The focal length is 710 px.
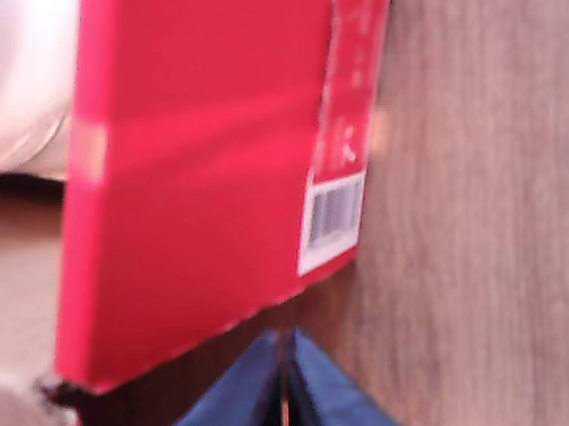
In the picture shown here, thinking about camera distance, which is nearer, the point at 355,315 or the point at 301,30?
the point at 301,30

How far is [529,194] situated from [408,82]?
4.1 centimetres

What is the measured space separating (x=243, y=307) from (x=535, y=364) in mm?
84

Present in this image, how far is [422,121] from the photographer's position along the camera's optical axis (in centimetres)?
18.4

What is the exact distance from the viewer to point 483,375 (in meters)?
0.18

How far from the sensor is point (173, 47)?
97mm

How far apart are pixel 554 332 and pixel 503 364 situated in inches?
0.59

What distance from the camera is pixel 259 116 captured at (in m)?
0.12

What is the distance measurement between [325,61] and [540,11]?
59 mm

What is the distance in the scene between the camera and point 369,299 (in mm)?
195

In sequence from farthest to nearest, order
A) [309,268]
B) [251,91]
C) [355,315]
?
1. [355,315]
2. [309,268]
3. [251,91]

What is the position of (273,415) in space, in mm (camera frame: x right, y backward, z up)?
(-2, -112, -32)

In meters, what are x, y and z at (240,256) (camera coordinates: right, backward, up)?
(-0.008, -0.129, -0.008)

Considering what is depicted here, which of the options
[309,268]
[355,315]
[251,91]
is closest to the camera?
[251,91]

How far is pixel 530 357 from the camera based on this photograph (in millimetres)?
179

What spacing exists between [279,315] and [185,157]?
10.9 cm

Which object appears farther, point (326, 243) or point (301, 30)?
point (326, 243)

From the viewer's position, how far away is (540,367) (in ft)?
0.58

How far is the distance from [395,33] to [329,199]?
51 millimetres

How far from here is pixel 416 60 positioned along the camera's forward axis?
183 mm

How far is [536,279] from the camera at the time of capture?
176mm

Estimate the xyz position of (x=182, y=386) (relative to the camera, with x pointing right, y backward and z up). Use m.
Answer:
(-0.032, -0.226, -0.055)

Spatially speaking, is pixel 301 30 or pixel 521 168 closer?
pixel 301 30
